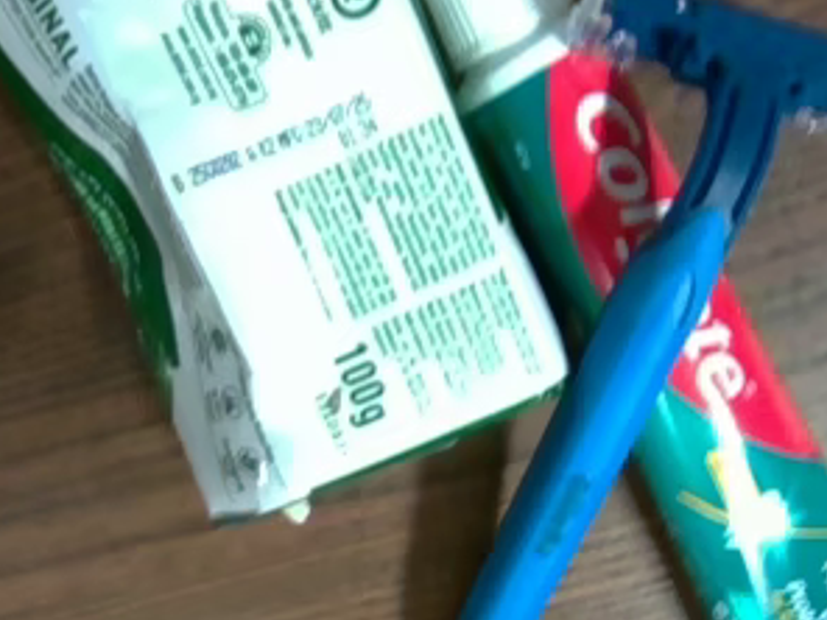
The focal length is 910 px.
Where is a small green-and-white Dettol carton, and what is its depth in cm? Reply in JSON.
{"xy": [219, 65], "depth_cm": 11.4}
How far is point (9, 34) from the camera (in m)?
0.119
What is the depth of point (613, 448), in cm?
12.6
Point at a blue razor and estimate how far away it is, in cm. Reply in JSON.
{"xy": [778, 71], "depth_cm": 10.9}
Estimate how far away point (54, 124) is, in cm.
12.7
